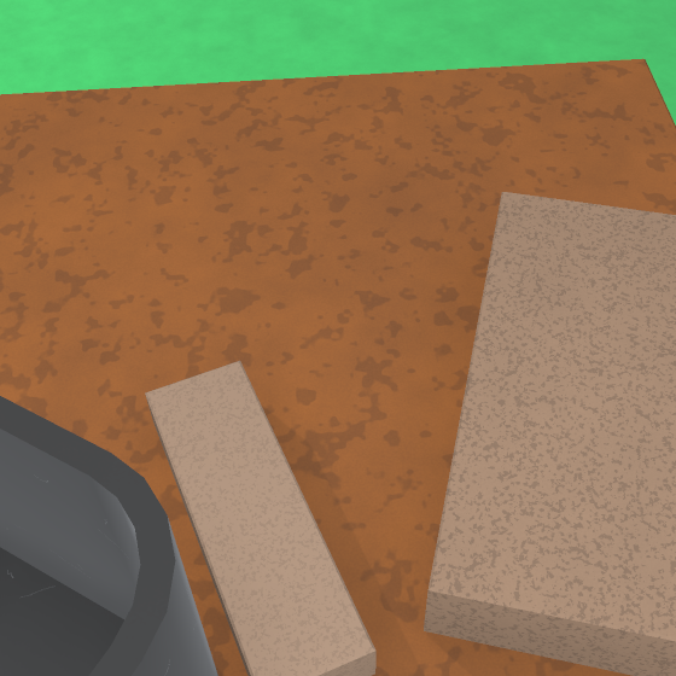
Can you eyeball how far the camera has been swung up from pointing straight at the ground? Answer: 40 deg.
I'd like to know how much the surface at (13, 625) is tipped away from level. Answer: 0 deg.
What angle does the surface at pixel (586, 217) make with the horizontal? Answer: 0 deg.
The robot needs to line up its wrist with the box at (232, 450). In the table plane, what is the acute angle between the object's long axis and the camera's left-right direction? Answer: 67 deg.
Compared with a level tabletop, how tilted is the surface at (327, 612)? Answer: 0 deg.
